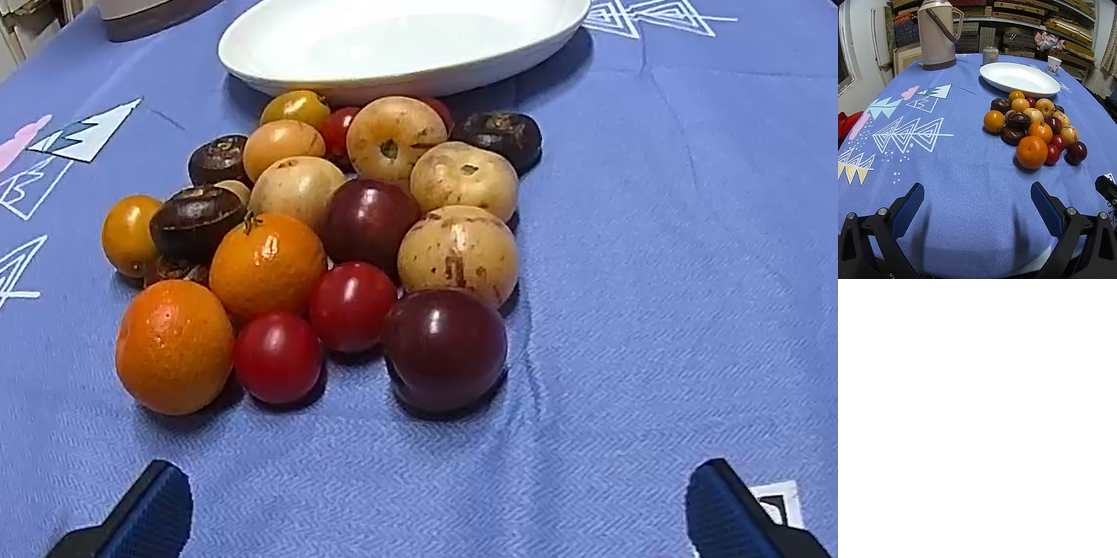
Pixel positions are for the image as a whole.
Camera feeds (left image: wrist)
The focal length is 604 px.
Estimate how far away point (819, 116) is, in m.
0.294
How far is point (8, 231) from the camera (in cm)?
32.0
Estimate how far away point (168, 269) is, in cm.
23.7
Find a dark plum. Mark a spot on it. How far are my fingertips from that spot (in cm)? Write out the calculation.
Where the fingertips would meet: at (441, 465), depth ≈ 12.9 cm
Dark plum: at (446, 350), depth ≈ 17.8 cm
Ahead = object depth - fingertip depth = 17.8 - 12.9 = 4.9 cm
Right of the fingertips ≈ 0.2 cm
Down from the fingertips ≈ -2.1 cm
Straight-line distance = sqrt(ahead^2 + right^2 + down^2) = sqrt(4.9^2 + 0.2^2 + (-2.1)^2) = 5.3 cm
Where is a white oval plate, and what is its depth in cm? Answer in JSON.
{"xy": [545, 42], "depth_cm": 30.8}
